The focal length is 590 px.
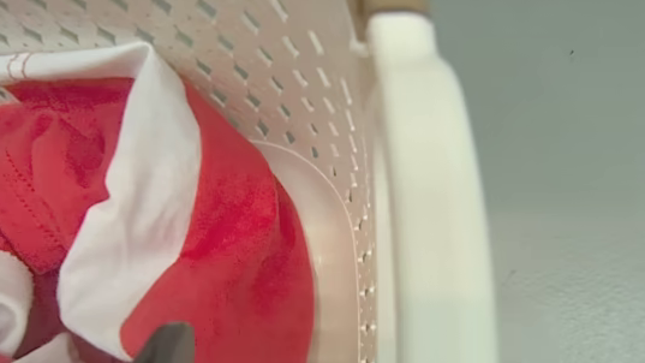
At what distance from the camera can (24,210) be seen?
0.568 ft

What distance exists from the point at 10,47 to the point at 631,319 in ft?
0.70

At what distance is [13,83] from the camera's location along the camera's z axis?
190 millimetres

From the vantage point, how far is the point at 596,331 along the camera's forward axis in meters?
0.19

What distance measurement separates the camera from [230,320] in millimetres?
154

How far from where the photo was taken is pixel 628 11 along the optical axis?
214 mm

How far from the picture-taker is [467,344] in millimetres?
56

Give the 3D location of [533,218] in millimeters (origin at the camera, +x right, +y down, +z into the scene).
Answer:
(73, 12, 204)

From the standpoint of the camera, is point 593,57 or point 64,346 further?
point 593,57

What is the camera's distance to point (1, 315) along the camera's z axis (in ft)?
0.51

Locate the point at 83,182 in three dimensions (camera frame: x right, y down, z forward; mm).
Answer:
(-67, 0, 170)

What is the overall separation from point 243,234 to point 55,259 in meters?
0.06

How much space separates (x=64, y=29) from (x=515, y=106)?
0.15m

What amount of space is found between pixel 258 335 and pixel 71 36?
0.335ft

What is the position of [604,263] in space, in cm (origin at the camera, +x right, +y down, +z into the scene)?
(9.5, 2.7, 19.4)

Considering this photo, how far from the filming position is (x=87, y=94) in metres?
0.18

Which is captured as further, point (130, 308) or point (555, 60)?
point (555, 60)

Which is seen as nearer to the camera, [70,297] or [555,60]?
[70,297]

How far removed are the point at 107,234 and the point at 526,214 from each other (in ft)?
0.45

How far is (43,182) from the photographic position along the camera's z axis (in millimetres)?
170

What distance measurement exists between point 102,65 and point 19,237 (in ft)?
0.18
